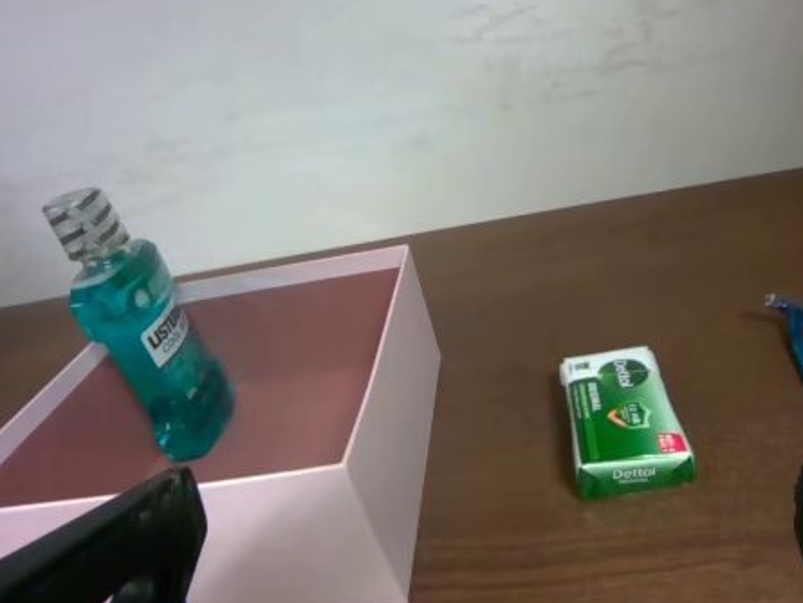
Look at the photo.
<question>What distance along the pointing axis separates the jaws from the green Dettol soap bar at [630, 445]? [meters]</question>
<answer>0.159 m</answer>
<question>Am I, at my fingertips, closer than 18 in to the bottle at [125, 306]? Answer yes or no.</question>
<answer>yes</answer>
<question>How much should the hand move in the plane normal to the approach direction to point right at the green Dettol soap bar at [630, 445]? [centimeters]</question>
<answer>7.2 cm right, 12.2 cm down</answer>
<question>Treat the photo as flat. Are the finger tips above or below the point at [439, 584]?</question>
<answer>above</answer>
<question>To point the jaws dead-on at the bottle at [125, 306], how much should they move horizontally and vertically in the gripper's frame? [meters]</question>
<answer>0.203 m left, 0.077 m down</answer>
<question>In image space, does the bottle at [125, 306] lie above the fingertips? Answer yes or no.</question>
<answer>yes</answer>
